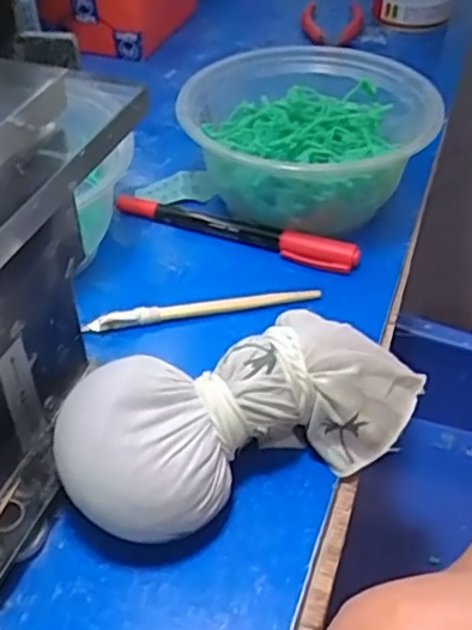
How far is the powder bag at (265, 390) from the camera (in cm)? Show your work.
Opposite edges: (66, 491), (421, 373)
Physical span across the view ≈ 14.2 cm
Span in the image = sqrt((421 - 66)^2 + (491 - 373)^2) = 374 px
Focal length ≈ 690 px
Depth = focal length * physical span / span in the image = 690 * 14.2 / 374 = 26.2 cm
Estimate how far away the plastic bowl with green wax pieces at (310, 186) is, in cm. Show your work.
Opposite edges: (175, 115), (445, 115)
Physical span across the view ≈ 15.2 cm
Span in the image = 445 - 175 = 270 px
Depth = focal length * physical span / span in the image = 690 * 15.2 / 270 = 38.8 cm
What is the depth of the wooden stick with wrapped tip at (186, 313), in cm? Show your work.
Opposite edges: (83, 325), (320, 289)
Physical span across the view ≈ 11.6 cm
Span in the image = sqrt((320 - 83)^2 + (325 - 289)^2) = 240 px
Depth = focal length * physical span / span in the image = 690 * 11.6 / 240 = 33.4 cm
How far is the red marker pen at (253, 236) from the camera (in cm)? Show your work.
Opposite edges: (117, 207), (359, 261)
Physical span across the view ≈ 13.5 cm
Span in the image = sqrt((359 - 117)^2 + (261 - 207)^2) = 248 px
Depth = focal length * physical span / span in the image = 690 * 13.5 / 248 = 37.6 cm
